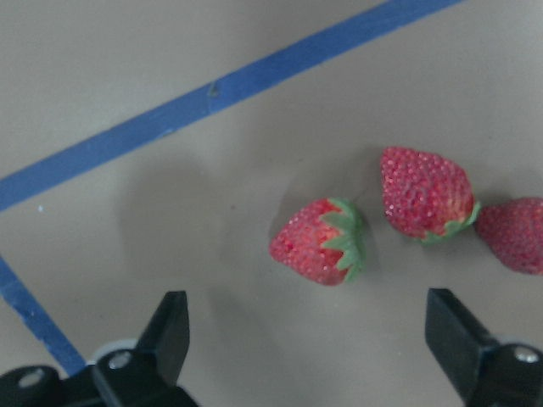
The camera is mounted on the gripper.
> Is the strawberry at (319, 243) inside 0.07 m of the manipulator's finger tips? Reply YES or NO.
YES
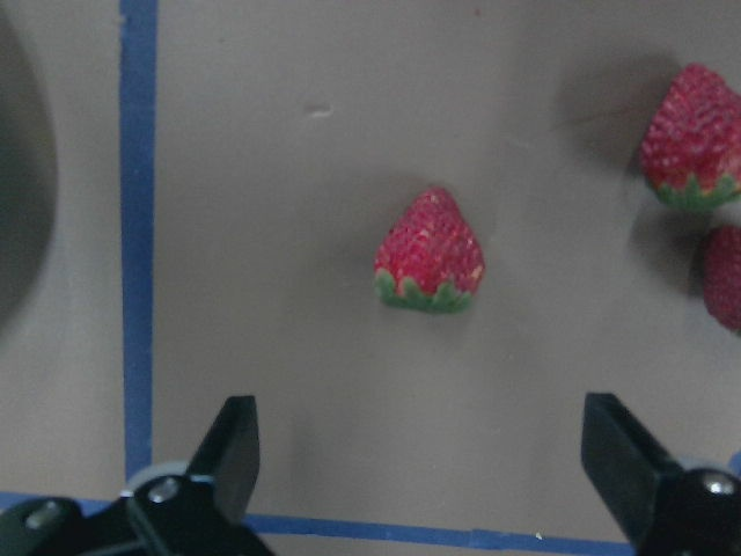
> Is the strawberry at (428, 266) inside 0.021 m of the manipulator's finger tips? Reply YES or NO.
NO
